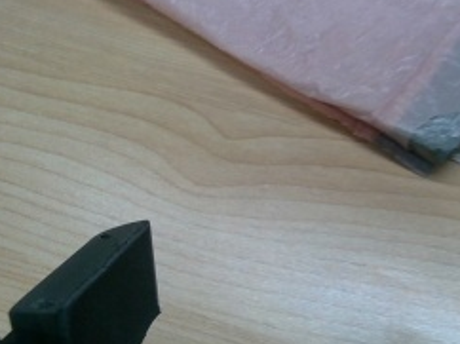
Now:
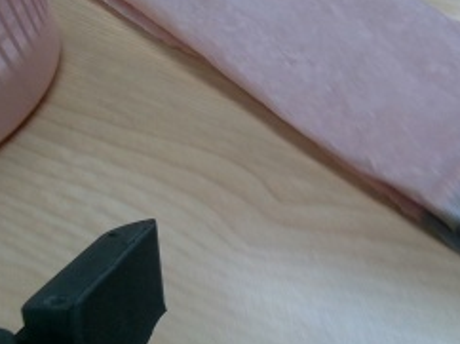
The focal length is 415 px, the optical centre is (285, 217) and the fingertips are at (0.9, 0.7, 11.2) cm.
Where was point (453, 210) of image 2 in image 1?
[405, 127]
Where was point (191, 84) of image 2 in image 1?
[123, 25]
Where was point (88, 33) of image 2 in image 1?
out of view
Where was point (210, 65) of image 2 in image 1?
[140, 1]
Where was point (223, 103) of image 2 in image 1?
[159, 41]
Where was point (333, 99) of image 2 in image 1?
[274, 23]
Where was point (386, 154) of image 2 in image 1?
[334, 76]
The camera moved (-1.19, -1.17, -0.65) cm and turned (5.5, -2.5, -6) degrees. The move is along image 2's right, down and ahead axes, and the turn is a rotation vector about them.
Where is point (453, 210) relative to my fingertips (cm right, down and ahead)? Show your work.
Same point in image 1: (405, 127)
Lens distortion: small
Without the rotation = (405, 127) rotated by (-5.5, 2.5, 6) degrees = (430, 181)
Parallax in y = 181 - 210 = -29 px
Pixels from centre = 181 - 217 = -36 px
Depth = (focal length · move down - pixels from centre · move ahead) / parallax = (415 · (-1.17) - (-36) · (-0.65)) / (-29) = (-485.55 - 23.4) / (-29) = -508.95 / (-29) = 17.6 cm
Right of the camera = (x - centre x) · depth / focal length = (453 - 285) · 17.6 / 415 = 7.1 cm
Down from the camera = (y - centre y) · depth / focal length = (210 - 217) · 17.6 / 415 = -0.3 cm
Offset = (right, down, depth) - fingertips = (7.1, -0.3, 17.6) - (0.9, 0.7, 11.2) = (6.2, -1.0, 6.4) cm
Would closing now pinch that exact spot? no
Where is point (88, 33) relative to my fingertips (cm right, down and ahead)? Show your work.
Same point in image 1: out of view, so can't triangulate
Estimated depth ≈ 25.1 cm
Right of the camera ≈ -12.1 cm
Down from the camera ≈ -11.3 cm
Offset = (right, down, depth) - fingertips = (-12.1, -11.3, 25.1) - (0.9, 0.7, 11.2) = (-13.0, -12.0, 13.9) cm
Would closing now pinch that exact spot? no
